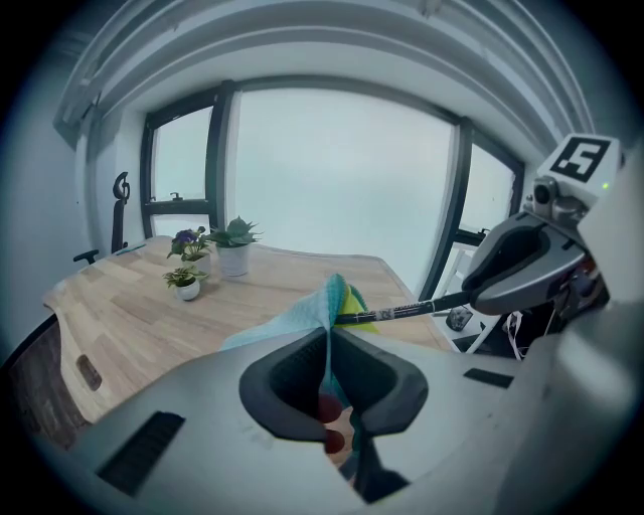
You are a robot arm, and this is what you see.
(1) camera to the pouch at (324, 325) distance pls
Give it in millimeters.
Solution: around 111 mm
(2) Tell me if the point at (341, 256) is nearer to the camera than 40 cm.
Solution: no
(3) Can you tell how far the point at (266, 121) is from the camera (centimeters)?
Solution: around 76.4 cm
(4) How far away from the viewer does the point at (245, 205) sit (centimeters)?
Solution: around 97.9 cm
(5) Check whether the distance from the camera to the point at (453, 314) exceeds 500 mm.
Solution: yes
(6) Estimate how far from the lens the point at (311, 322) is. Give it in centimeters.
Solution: around 11.7 cm
